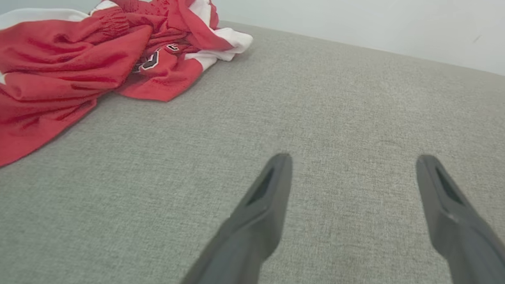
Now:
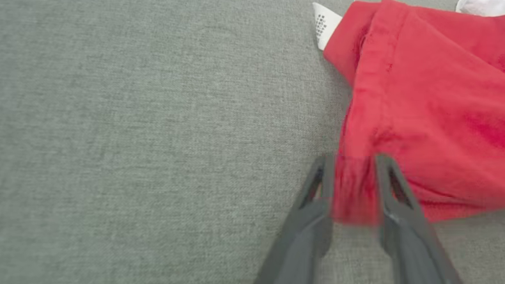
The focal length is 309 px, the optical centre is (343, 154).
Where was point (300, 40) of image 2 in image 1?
[446, 151]
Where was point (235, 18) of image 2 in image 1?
[398, 134]
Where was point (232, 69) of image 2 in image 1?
[403, 174]
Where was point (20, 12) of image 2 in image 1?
[266, 127]
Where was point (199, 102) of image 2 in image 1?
[385, 199]
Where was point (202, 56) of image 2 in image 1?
[382, 164]
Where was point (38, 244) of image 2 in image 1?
out of view
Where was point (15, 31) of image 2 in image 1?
[266, 141]
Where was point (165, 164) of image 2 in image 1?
[369, 244]
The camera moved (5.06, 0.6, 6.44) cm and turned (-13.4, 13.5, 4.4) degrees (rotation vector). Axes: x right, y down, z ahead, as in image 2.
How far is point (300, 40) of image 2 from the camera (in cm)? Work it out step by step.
In image 1: (446, 151)
Lens distortion: small
With the camera's turn undone = (446, 151) rotated by (13.4, -13.5, -4.4) degrees = (368, 74)
Disparity in x = 368 − 300 = 68 px
Pixels from centre = 368 − 343 = 25 px
Depth = (focal length × move right − pixels from centre × move ahead) / disparity = (309 × 5.06 − 25 × 6.44) / 68 = (1563.54 − 161) / 68 = 1402.54 / 68 = 20.6 cm
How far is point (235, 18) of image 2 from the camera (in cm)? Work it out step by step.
In image 1: (398, 134)
Lens distortion: small
With the camera's turn undone = (398, 134) rotated by (13.4, -13.5, -4.4) degrees = (321, 58)
Disparity in x = 321 − 235 = 86 px
Pixels from centre = 321 − 343 = -22 px
Depth = (focal length × move right − pixels from centre × move ahead) / disparity = (309 × 5.06 − (-22) × 6.44) / 86 = (1563.54 − (-141.68)) / 86 = 1705.22 / 86 = 19.8 cm
